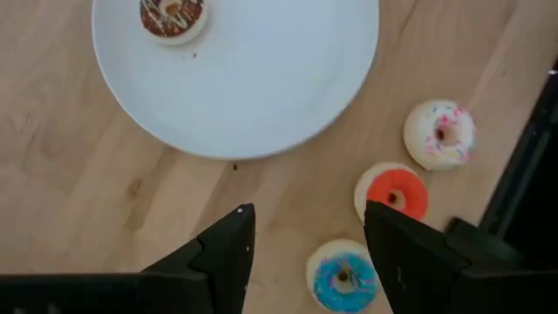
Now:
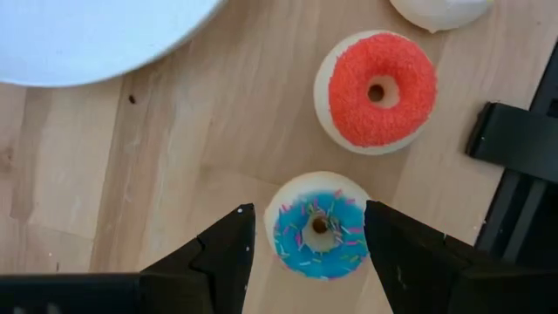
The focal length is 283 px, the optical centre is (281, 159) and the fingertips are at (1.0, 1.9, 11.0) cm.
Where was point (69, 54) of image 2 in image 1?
[209, 136]
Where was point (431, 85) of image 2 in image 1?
[425, 200]
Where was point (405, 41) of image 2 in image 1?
[413, 173]
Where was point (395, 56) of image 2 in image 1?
[406, 180]
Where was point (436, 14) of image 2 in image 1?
[430, 161]
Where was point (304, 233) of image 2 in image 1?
[334, 279]
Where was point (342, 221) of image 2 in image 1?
[360, 274]
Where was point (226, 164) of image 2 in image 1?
[288, 223]
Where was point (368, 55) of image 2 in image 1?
[392, 176]
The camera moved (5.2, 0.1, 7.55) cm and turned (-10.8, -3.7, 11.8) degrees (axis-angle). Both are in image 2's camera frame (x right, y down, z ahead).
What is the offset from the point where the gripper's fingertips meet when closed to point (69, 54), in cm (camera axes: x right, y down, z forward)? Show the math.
Same point in image 1: (209, 136)
Lens distortion: small
Corrected for the turn = (209, 136) rotated by (10.8, 3.7, -11.8) degrees = (218, 96)
Shift in x = 218 - 69 = 149 px
Pixels from centre = 218 - 281 = -63 px
Depth = (focal length · move right - pixels from centre · move ahead) / shift = (283 · 5.2 - (-63) · 7.55) / 149 = (1471.6 - (-475.65)) / 149 = 1947.25 / 149 = 13.1 cm
Right of the camera ≈ -10.0 cm
Down from the camera ≈ -4.9 cm
Offset = (right, down, depth) - fingertips = (-10.0, -4.9, 13.1) - (1.0, 1.9, 11.0) = (-11.0, -6.8, 2.1) cm
Between the fingers? no
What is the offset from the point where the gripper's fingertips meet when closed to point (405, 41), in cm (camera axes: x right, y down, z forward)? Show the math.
Same point in image 1: (413, 173)
Lens distortion: small
Corrected for the turn = (413, 173) rotated by (10.8, 3.7, -11.8) degrees = (433, 88)
Shift in y = 88 - 41 = 47 px
Pixels from centre = 88 - 159 = -71 px
Depth = (focal length · move down - pixels from centre · move ahead) / shift = (283 · 0.1 - (-71) · 7.55) / 47 = (28.3 - (-536.05)) / 47 = 564.35 / 47 = 12.0 cm
Right of the camera = (x - centre x) · depth / focal length = (405 - 281) · 12.0 / 283 = 5.3 cm
Down from the camera = (y - centre y) · depth / focal length = (41 - 159) · 12.0 / 283 = -5.0 cm
Offset = (right, down, depth) - fingertips = (5.3, -5.0, 12.0) - (1.0, 1.9, 11.0) = (4.3, -6.9, 1.0) cm
Between the fingers? no
